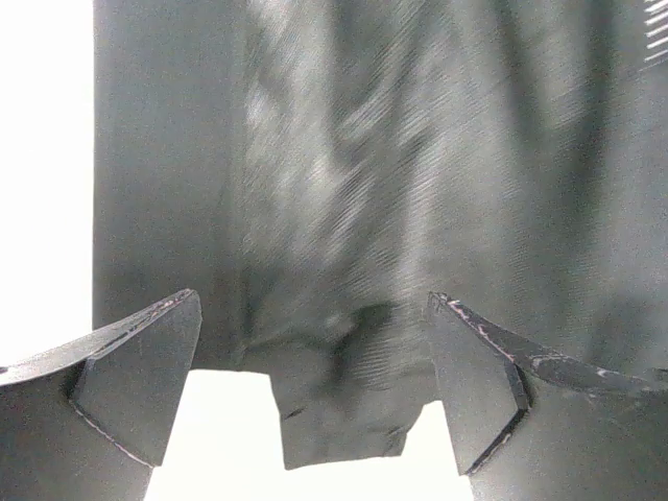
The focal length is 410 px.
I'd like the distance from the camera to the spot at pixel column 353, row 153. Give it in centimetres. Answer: 24.0 cm
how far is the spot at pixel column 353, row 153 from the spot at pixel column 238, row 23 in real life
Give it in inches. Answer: 3.6 in
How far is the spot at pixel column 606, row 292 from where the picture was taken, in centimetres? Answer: 34.2 cm
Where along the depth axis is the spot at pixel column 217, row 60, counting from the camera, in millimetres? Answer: 213 mm
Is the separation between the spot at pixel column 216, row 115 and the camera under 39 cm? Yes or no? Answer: Yes
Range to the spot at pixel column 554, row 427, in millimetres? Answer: 64 mm
